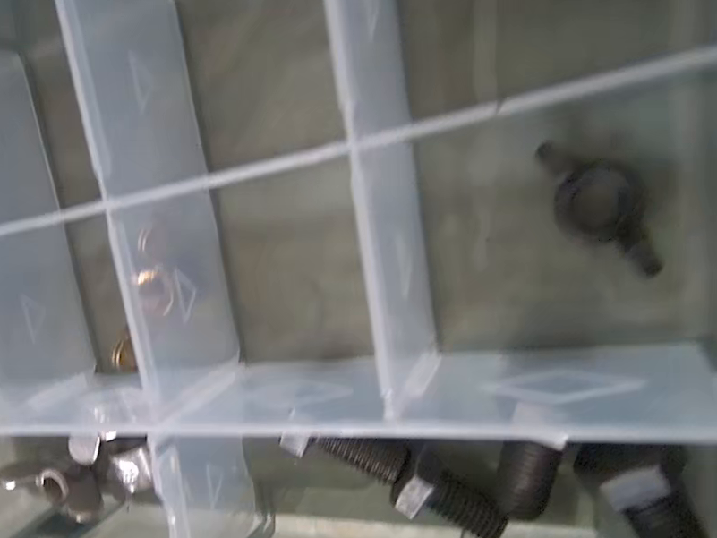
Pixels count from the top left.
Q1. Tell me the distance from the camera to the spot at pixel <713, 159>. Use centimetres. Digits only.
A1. 17.1

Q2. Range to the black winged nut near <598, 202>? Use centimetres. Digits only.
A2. 17.7

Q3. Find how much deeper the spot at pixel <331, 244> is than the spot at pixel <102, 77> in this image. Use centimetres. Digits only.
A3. 3.8

